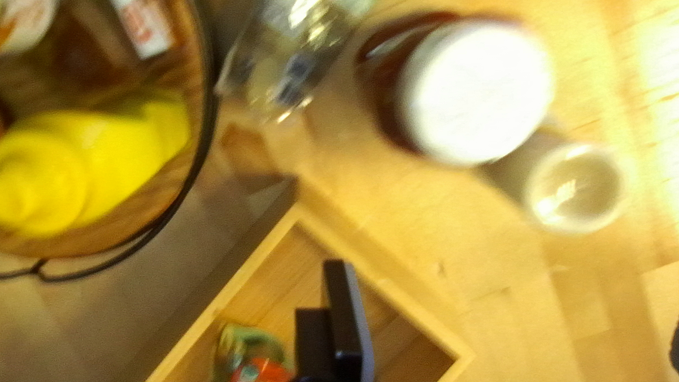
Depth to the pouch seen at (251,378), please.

about 36.7 centimeters

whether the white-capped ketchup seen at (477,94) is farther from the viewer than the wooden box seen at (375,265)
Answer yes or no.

no

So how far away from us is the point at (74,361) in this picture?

about 42.4 centimeters

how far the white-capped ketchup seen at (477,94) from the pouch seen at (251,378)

about 23.1 centimeters

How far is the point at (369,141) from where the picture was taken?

about 38.8 centimeters

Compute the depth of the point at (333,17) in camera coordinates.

about 34.6 centimeters

